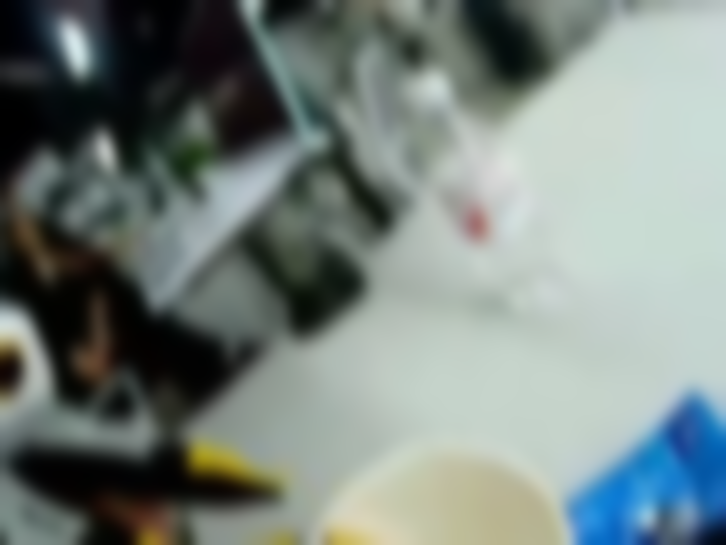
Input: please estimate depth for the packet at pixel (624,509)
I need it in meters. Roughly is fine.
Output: 0.15 metres
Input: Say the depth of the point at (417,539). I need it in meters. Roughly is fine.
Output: 0.10 metres
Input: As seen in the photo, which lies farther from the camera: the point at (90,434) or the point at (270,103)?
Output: the point at (270,103)
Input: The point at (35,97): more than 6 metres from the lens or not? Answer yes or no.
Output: no
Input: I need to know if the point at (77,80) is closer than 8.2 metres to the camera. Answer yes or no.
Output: yes
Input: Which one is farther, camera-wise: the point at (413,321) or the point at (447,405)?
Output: the point at (413,321)
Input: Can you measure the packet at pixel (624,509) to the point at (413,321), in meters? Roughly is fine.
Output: 0.26 metres
